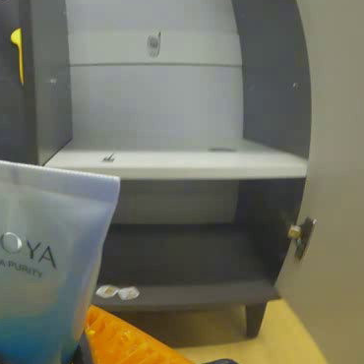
In this picture, how far from the camera is the tall dark grey cabinet near <164, 85> (inches)? -> 23.8 inches
Which object has the greater depth, the spot at <205, 207> or the spot at <140, 303>? -> the spot at <205, 207>
Report the depth value at the spot at <172, 87>. Answer in inches. -> 24.0 inches
